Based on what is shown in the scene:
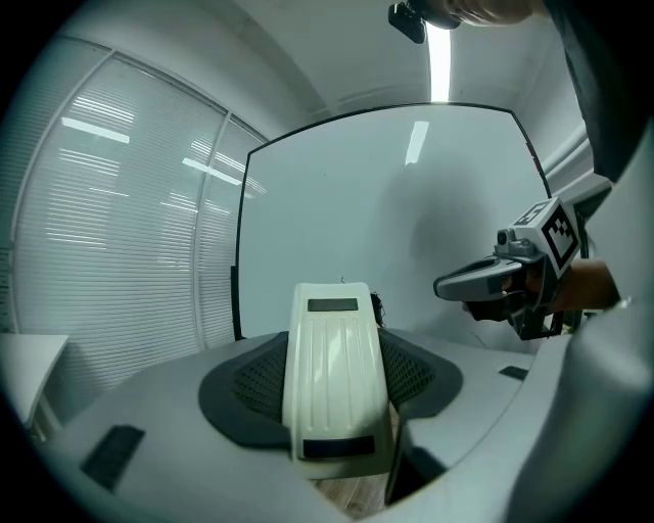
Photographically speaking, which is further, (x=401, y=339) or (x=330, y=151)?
(x=330, y=151)

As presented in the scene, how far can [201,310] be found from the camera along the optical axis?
0.713m

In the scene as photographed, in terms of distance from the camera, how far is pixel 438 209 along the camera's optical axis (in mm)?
360

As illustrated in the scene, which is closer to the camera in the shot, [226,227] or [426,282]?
[426,282]

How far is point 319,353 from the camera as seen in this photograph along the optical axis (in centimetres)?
7.8

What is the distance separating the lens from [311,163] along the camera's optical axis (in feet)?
1.664

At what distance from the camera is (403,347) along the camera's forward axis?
0.067 m

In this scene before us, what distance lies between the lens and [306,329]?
0.288 ft

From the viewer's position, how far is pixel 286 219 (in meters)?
0.522

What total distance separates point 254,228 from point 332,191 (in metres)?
0.332

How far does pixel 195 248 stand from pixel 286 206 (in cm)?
63.1

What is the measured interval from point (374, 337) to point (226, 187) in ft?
3.807

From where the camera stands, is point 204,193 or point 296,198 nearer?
point 296,198

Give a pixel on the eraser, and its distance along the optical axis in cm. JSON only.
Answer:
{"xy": [333, 377], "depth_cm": 7.1}

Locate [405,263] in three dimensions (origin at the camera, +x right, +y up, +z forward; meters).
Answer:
(0.206, -0.005, 0.386)

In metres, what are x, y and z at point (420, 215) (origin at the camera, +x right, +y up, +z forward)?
(0.254, 0.127, 0.379)

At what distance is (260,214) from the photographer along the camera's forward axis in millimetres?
566

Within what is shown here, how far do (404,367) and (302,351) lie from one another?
0.179 ft
